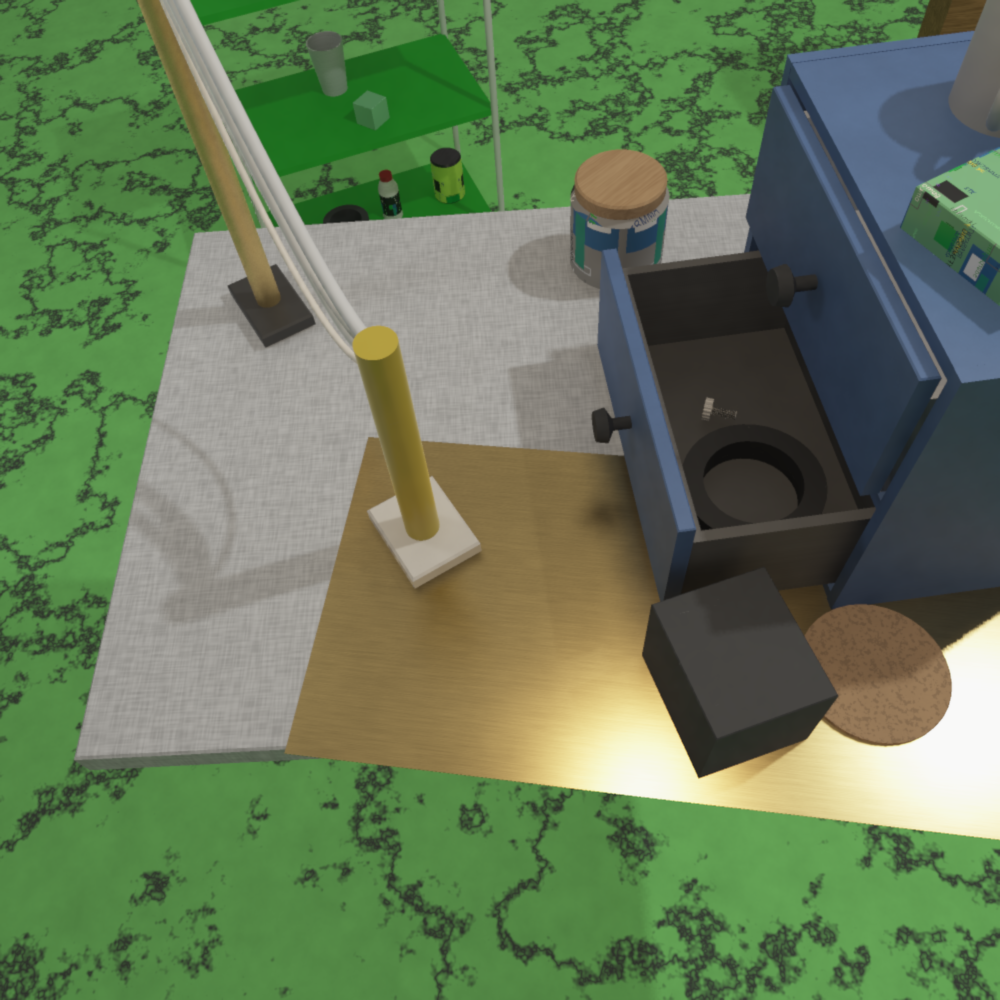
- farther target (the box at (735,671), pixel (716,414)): Pixel (716,414).
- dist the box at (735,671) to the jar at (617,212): 42.1 cm.
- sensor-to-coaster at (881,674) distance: 62.6 cm.
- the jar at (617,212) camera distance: 77.1 cm.
